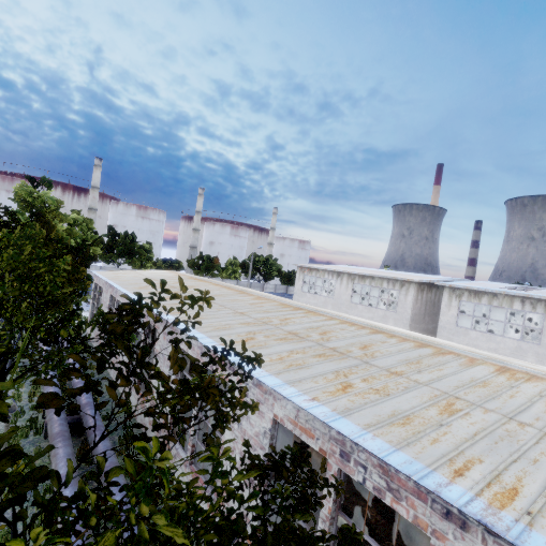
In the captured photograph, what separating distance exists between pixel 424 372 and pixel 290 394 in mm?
3686

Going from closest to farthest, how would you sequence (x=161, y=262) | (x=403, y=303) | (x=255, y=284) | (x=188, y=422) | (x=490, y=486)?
(x=188, y=422), (x=490, y=486), (x=403, y=303), (x=161, y=262), (x=255, y=284)

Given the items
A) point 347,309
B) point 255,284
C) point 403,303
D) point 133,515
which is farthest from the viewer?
point 255,284

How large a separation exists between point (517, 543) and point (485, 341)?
24.4 meters

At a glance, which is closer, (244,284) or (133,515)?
(133,515)

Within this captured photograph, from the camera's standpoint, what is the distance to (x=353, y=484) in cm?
1227

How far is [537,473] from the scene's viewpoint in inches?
180

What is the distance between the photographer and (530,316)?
35.3 metres

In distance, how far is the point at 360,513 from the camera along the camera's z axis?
10.8m

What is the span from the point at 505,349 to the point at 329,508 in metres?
22.9

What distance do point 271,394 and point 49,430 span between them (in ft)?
28.6

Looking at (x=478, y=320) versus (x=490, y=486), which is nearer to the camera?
(x=490, y=486)

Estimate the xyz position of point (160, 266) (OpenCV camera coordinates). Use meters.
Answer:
(-19.41, -0.98, 60.74)

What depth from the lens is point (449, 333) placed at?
26.3 meters

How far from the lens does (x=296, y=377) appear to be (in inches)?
306

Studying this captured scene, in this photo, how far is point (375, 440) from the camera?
5311 mm

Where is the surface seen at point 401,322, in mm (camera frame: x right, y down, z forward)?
(11489, 4446, 29884)

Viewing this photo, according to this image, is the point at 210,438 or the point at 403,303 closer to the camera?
the point at 210,438

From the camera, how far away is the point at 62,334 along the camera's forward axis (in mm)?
9809

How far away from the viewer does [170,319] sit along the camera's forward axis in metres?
12.9

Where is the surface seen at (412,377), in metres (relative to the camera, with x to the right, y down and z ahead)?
(3.34, 2.50, 7.99)

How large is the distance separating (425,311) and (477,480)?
93.4ft

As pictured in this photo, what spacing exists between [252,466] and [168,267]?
62.4 meters
